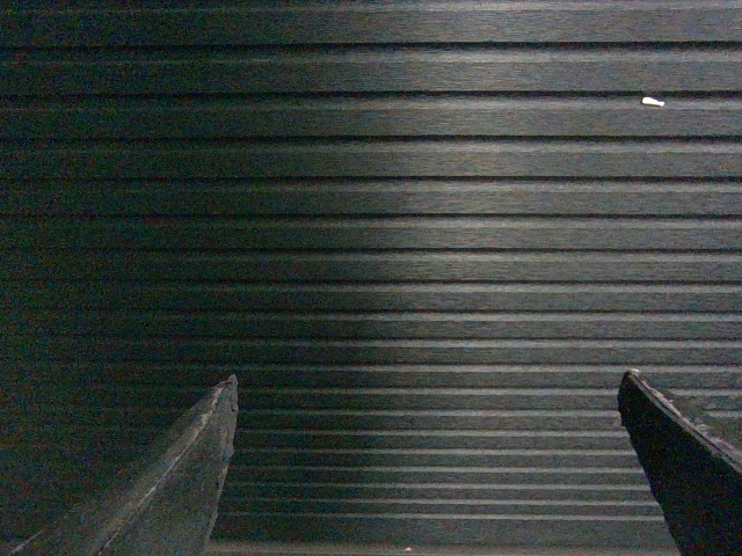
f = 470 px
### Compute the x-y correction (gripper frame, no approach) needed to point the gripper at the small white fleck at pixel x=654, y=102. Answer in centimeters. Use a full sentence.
It's 12.9 cm to the right and 3.2 cm up in the gripper's frame.

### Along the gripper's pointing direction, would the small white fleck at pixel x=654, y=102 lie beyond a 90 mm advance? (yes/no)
yes

